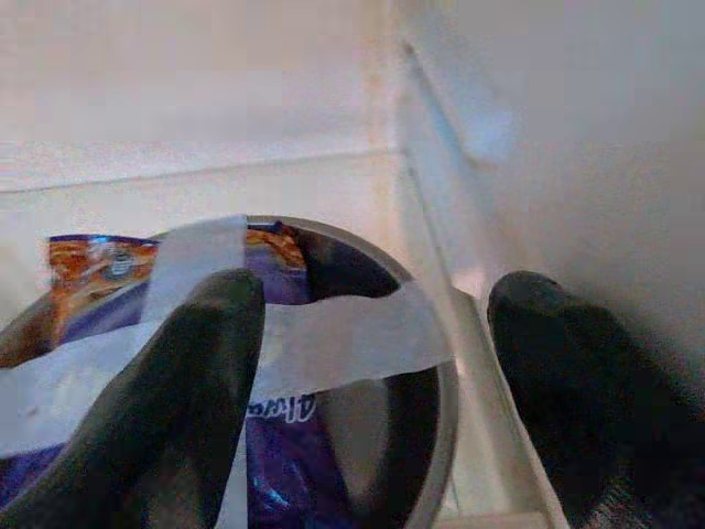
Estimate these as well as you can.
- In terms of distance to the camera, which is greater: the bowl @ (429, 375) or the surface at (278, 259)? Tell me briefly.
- The surface at (278, 259) is further away.
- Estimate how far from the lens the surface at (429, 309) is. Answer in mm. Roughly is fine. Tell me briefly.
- Its depth is about 165 millimetres.
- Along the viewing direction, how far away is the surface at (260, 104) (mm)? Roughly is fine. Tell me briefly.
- Its depth is about 263 millimetres.
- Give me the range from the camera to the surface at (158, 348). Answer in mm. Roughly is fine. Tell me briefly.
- Roughly 65 millimetres from the viewpoint.
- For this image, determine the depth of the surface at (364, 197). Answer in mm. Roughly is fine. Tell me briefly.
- Estimated at 324 millimetres.
